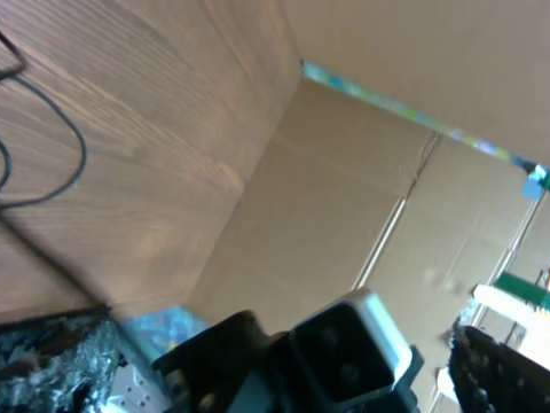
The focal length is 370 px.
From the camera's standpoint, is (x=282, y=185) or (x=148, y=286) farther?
(x=282, y=185)

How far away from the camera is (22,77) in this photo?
1.374ft

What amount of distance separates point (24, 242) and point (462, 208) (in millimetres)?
1003

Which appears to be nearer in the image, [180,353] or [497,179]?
[180,353]

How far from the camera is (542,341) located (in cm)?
94.0

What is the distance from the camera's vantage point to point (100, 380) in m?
0.088

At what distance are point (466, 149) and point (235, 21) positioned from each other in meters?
0.721

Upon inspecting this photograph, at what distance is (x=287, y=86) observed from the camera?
1.086 meters

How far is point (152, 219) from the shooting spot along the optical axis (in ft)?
2.562

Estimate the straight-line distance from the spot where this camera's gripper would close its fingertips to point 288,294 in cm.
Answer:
103.4

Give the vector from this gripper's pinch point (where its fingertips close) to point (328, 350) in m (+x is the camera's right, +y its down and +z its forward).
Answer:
(0.022, 0.034, 0.079)

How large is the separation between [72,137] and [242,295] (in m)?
0.741

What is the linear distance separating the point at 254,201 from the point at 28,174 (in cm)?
72.0

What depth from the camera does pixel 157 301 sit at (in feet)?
3.187

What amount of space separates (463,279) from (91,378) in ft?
3.571

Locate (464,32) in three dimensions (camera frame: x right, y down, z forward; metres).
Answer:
(0.331, -0.302, 0.632)

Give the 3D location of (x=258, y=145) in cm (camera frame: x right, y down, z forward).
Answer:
(-4.8, -18.0, 110.1)

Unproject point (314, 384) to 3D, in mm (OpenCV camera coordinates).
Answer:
(20, 87, 181)

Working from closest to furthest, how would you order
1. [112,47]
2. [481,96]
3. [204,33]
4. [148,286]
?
[112,47] → [204,33] → [481,96] → [148,286]

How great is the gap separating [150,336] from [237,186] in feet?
1.848

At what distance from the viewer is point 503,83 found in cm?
70.3

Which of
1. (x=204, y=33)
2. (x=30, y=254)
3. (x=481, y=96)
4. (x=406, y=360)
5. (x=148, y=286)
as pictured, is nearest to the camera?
(x=406, y=360)

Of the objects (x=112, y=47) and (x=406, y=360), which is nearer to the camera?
(x=406, y=360)

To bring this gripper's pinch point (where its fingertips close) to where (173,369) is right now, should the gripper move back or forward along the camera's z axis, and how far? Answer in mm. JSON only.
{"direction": "forward", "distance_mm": 112}

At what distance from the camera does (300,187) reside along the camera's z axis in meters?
1.127

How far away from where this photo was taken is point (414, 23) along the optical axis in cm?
68.3

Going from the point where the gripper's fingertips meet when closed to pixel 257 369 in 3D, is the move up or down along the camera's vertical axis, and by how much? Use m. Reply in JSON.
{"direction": "down", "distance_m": 0.046}
